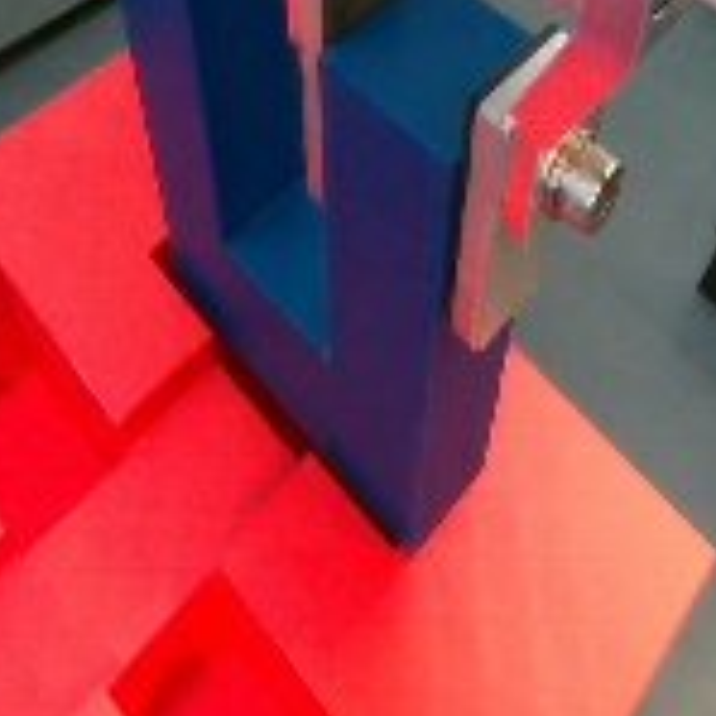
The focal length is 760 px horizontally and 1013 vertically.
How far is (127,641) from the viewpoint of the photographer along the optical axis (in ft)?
0.621

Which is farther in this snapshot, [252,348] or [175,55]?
[252,348]

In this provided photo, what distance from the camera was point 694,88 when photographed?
375 millimetres

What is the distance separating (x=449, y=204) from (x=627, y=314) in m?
0.206

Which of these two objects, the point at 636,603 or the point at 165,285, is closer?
the point at 636,603

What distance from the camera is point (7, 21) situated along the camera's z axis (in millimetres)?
339

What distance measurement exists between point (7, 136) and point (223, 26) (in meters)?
0.119

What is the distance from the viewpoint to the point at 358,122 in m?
0.132

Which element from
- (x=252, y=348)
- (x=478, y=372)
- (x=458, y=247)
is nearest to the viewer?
(x=458, y=247)

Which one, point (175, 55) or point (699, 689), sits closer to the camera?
point (175, 55)

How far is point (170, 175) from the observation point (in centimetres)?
20.8

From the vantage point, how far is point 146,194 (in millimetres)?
243

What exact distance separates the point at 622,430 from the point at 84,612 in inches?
7.64

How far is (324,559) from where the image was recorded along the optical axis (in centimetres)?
19.3

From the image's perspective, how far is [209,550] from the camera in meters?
0.201

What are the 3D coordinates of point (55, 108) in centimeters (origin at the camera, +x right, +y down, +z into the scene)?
(-10.2, -6.3, 25.7)

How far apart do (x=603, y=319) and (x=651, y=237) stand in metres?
0.045

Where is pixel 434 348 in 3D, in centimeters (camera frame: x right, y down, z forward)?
(1.5, -0.1, 14.7)

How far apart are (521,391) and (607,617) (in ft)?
0.178

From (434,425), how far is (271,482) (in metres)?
0.064

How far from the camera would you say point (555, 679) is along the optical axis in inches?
7.22

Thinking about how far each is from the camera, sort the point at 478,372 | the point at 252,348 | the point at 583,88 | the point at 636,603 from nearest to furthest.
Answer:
the point at 583,88
the point at 478,372
the point at 636,603
the point at 252,348

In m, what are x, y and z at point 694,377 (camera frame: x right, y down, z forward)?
(0.133, 0.006, 0.295)
